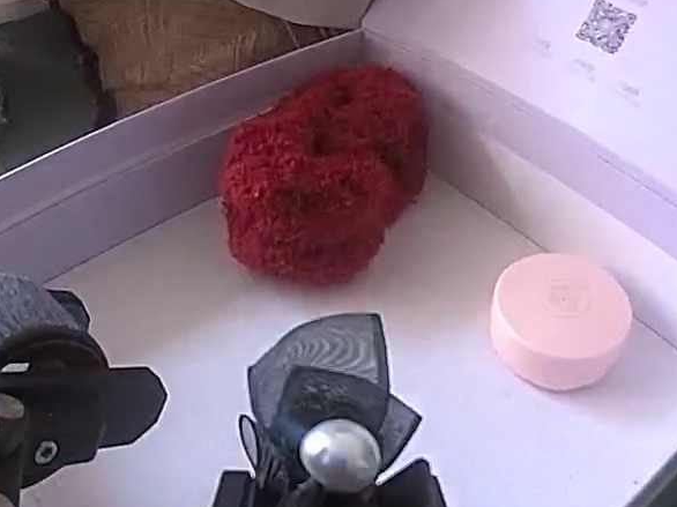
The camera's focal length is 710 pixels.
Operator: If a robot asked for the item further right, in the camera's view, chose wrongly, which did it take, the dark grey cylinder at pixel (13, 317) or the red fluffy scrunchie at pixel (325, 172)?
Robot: The dark grey cylinder.
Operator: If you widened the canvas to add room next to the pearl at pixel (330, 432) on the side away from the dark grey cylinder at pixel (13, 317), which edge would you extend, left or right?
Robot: Right.
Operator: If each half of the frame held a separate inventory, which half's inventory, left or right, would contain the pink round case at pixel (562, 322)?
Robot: Right.
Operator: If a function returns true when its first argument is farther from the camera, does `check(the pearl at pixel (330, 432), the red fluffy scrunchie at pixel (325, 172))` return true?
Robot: No.
